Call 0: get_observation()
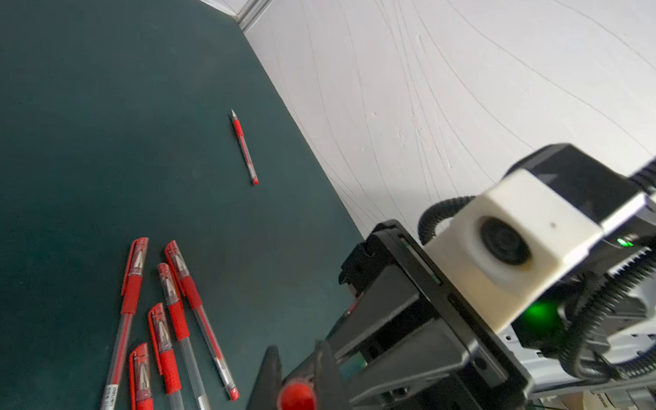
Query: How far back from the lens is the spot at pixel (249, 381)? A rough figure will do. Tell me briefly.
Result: 0.28 metres or so.
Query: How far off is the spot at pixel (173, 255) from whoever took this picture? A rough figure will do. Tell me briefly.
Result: About 0.27 metres from the camera.
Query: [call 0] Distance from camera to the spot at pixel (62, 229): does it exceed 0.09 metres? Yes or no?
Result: yes
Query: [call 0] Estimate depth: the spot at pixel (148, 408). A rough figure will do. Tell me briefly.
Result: About 0.20 metres from the camera.
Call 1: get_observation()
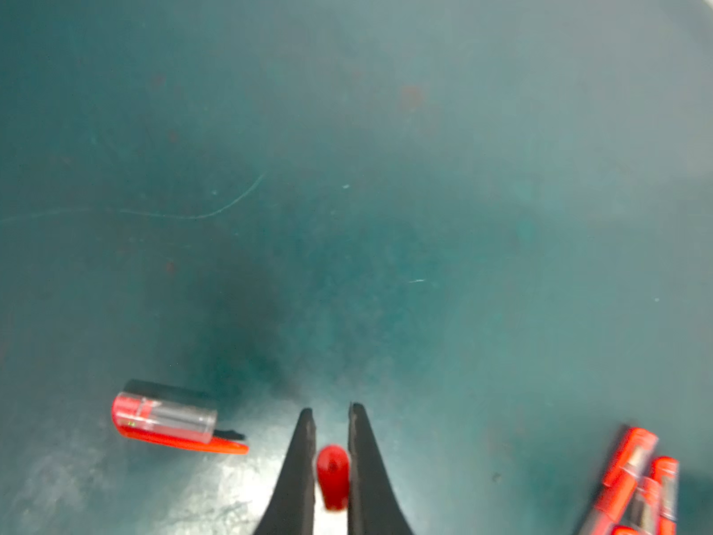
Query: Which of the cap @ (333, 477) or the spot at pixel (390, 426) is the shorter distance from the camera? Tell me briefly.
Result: The cap @ (333, 477) is nearer.
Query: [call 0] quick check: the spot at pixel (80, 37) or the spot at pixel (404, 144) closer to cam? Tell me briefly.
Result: The closer one is the spot at pixel (80, 37).
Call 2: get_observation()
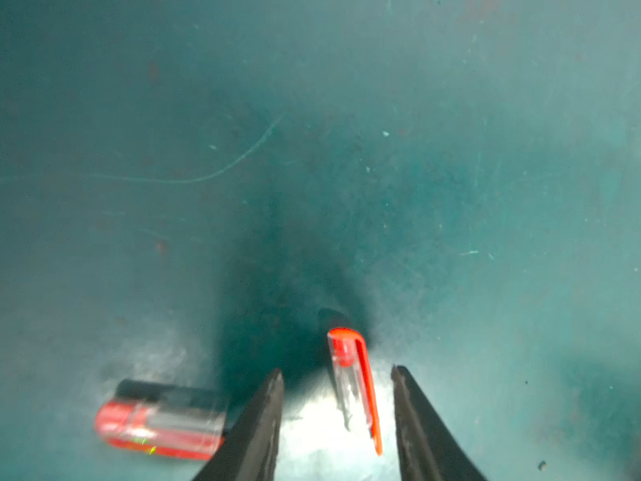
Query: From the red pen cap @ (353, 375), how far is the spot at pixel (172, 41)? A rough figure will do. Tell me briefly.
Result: About 0.12 metres.
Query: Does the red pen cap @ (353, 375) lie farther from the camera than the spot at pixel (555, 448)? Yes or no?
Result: no
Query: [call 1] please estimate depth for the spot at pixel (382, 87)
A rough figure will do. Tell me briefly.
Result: 0.16 metres or so.
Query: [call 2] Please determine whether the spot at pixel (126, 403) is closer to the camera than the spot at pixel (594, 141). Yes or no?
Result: yes
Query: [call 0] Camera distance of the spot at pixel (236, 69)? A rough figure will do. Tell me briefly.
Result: 0.57 metres or so.
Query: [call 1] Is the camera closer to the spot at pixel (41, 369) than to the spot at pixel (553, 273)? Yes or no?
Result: yes
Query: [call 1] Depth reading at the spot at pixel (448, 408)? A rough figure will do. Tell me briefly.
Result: 0.16 metres, roughly.
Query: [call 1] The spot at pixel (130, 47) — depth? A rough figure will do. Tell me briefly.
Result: Roughly 0.11 metres from the viewpoint.
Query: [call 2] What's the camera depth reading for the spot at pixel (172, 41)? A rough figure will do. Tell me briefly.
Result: The camera is 0.08 metres from the spot at pixel (172, 41).
